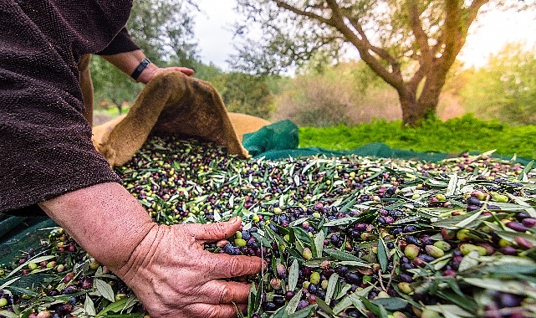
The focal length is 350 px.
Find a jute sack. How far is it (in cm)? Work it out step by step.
Pixel: (171, 118)
Edges: (93, 130), (267, 121)
Span in pixels = sqrt((267 - 93)**2 + (130 - 121)**2) = 174 px
Actual span ~ 65.0 cm
Distance = focal length * actual span / span in pixels = 350 * 65.0 / 174 = 130.7 cm
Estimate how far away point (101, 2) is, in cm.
81.1
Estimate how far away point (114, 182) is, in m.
0.69
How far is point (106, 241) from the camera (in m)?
0.64
